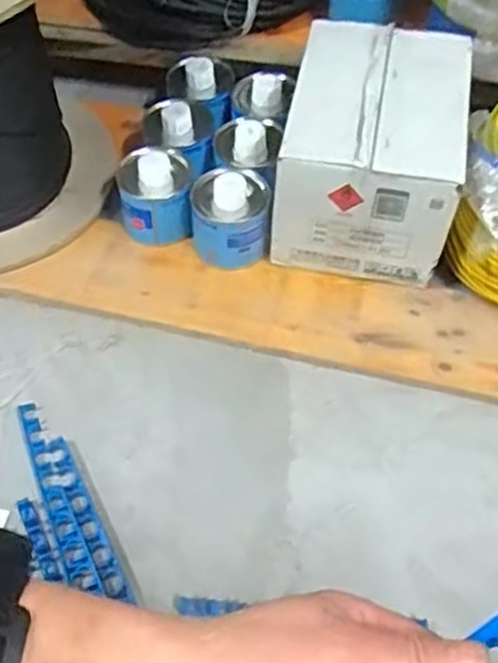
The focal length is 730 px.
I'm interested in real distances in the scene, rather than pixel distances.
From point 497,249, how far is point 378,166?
6.53 inches

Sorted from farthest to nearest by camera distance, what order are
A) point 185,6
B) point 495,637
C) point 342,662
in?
point 185,6, point 495,637, point 342,662

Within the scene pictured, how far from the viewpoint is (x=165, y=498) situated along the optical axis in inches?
31.41

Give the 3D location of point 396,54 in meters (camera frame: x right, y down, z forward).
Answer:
(0.178, -0.337, 0.915)

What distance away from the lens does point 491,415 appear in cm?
85.0

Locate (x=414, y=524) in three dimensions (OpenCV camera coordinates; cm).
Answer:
(17.2, 20.2, 78.2)

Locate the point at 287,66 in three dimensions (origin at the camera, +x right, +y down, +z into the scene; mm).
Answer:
(53, -380, 1064)

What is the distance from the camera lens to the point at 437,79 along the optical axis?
0.88 metres

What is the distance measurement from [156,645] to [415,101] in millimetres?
754

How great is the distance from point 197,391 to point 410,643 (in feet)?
1.95

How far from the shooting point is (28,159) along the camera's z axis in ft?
3.06

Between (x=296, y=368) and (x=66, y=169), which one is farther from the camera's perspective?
(x=66, y=169)

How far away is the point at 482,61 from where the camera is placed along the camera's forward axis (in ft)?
3.20

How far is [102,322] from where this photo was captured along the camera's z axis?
904 millimetres

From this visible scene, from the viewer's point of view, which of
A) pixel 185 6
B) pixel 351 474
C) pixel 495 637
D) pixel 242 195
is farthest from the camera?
pixel 185 6

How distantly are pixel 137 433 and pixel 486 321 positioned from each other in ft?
1.44

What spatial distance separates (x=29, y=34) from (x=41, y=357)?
0.36 meters

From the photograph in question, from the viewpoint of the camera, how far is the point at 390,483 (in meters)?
0.80

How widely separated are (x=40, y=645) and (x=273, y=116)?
872mm

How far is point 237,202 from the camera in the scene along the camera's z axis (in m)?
0.90

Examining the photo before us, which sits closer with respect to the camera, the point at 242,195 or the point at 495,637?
the point at 495,637

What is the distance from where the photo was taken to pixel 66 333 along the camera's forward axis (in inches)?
35.24

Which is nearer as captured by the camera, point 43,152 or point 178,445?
point 178,445
